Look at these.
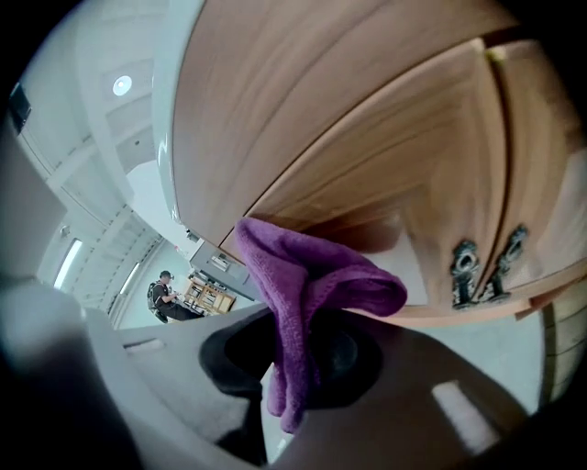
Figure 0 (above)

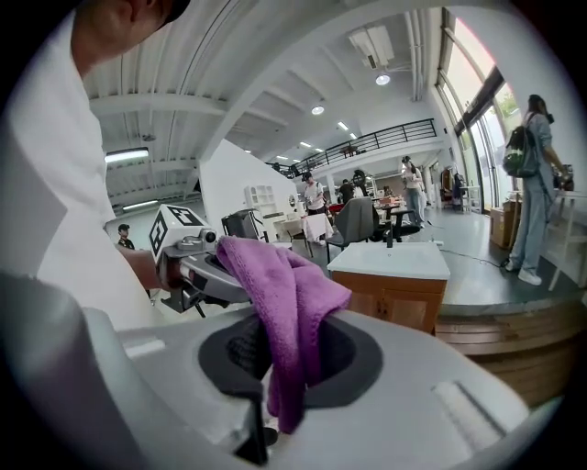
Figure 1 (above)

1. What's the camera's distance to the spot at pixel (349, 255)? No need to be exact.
35 in
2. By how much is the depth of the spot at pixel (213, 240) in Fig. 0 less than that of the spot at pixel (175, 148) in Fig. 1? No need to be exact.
74 in
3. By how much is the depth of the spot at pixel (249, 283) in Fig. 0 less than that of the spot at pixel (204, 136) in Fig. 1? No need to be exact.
47 in
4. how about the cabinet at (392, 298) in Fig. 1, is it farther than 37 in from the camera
no
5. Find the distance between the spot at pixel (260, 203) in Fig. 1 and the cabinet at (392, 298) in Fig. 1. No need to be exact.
178 in
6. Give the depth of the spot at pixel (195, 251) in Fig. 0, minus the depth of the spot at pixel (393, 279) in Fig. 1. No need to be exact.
7 in
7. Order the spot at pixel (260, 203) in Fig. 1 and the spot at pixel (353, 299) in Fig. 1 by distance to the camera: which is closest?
the spot at pixel (353, 299) in Fig. 1
